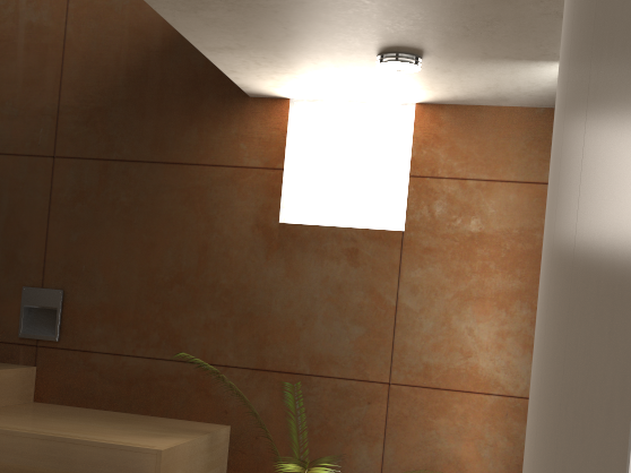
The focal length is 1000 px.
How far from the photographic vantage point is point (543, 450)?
5.98 ft

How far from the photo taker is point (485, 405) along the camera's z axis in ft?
15.0

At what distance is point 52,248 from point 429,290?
75.2 inches

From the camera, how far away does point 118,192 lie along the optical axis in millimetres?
5007

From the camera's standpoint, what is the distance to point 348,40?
3.79 metres

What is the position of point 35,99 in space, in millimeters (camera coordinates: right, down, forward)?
(-1441, -707, 5138)

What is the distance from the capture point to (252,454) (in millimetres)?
4764

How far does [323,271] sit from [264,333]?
1.37ft

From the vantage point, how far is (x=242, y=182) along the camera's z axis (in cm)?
489

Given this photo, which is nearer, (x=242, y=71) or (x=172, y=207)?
(x=242, y=71)

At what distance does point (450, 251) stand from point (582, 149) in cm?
322

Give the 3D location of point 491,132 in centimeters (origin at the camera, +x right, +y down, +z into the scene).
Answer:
(80, -47, 469)

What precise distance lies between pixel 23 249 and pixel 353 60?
2.08m

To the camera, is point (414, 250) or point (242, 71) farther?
point (414, 250)

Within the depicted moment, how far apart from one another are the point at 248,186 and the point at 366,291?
773mm

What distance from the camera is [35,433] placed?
3.92 metres

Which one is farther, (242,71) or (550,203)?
(242,71)

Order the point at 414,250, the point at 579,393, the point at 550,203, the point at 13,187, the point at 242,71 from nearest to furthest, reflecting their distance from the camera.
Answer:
the point at 579,393 → the point at 550,203 → the point at 242,71 → the point at 414,250 → the point at 13,187

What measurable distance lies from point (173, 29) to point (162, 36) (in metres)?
0.07

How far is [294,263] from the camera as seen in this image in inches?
189

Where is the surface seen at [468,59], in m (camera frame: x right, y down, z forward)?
(0.58, -0.67, 3.93)

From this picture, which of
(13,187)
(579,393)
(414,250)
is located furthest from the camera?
(13,187)

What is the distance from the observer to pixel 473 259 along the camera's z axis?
4.66 m
